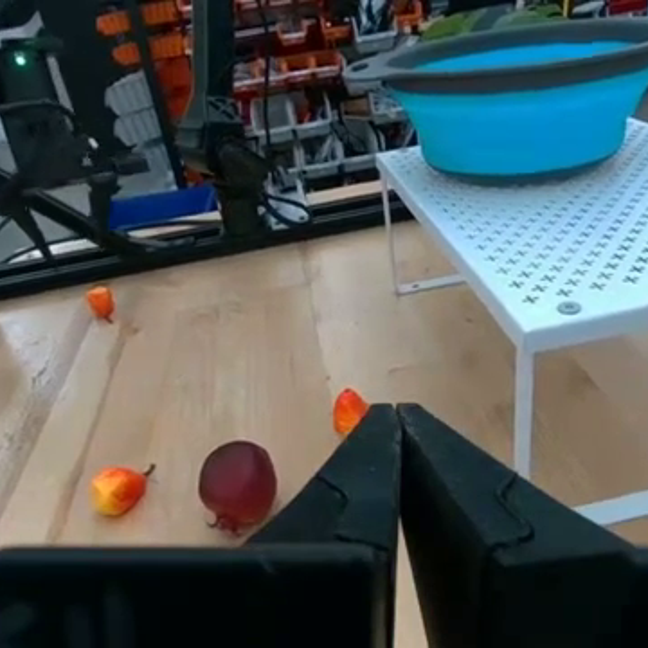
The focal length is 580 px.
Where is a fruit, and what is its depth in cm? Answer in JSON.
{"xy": [238, 477], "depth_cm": 34.1}
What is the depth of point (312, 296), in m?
0.607
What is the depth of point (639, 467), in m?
0.348
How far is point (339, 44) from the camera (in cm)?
216.5
